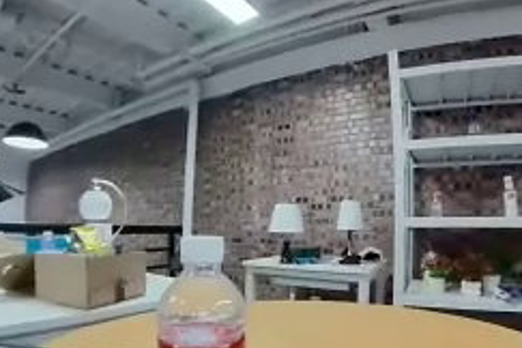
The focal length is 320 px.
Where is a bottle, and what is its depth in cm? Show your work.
Pixel: (198, 316)
Edges: (160, 303), (243, 303)
Size in pixels = 243 - 160 = 83 px
Real size ~ 5.8 cm
Distance = focal length * real size / size in pixels = 320 * 5.8 / 83 = 22.4 cm
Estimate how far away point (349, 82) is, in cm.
257.9
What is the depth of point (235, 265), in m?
3.060
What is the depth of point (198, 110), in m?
3.472
